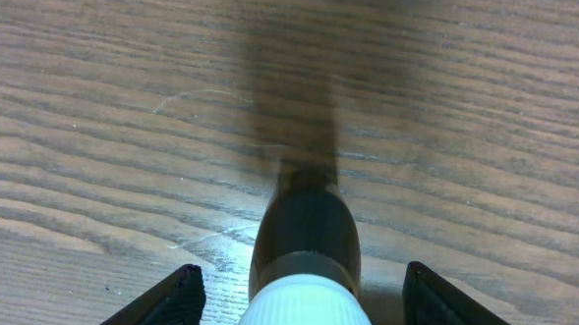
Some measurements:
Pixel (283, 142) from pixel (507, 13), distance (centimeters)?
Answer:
The distance separating pixel (283, 142) and pixel (507, 13) is roughly 12.2 cm.
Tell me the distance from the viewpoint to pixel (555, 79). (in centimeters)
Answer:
Along the camera's viewing axis, pixel (555, 79) is 14.9 cm out.
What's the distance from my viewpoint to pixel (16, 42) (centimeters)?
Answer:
Relative to the camera, pixel (16, 42) sits at a depth of 16.0 cm.
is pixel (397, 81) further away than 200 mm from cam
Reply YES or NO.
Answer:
NO
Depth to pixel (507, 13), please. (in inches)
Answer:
In this image, the depth of pixel (507, 13) is roughly 5.8 in.
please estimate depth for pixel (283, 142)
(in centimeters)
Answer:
Relative to the camera, pixel (283, 142) sits at a depth of 15.9 cm.
